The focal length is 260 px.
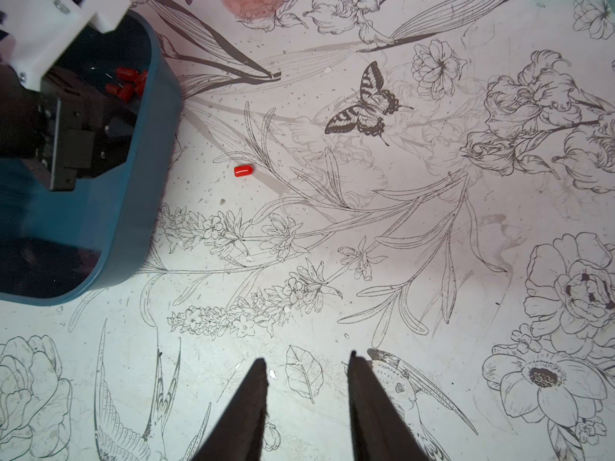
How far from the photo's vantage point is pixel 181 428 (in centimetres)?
24.3

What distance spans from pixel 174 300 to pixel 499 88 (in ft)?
1.261

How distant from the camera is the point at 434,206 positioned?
0.252 metres

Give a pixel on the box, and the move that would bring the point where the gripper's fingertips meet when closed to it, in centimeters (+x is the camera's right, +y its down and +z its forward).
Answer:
(138, 180), offset (-14.5, -8.9, 12.5)

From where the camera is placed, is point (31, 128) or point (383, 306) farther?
point (383, 306)

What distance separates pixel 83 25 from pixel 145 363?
0.258 metres

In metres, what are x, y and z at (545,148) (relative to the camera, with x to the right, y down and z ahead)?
(0.233, -0.075, 0.251)

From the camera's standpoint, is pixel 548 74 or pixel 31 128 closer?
pixel 31 128

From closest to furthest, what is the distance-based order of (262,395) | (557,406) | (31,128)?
(262,395) → (31,128) → (557,406)

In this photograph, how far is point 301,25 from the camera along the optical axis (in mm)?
287

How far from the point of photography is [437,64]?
0.270 meters

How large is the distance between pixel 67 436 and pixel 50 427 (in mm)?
19

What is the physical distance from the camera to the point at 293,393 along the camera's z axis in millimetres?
240

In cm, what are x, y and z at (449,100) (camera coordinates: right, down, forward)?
(14.6, -12.4, 26.4)

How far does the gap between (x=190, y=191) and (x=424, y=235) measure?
0.239 metres

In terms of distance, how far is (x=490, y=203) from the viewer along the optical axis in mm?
249

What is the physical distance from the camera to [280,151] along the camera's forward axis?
0.885 feet

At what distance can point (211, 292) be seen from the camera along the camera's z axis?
0.257 meters
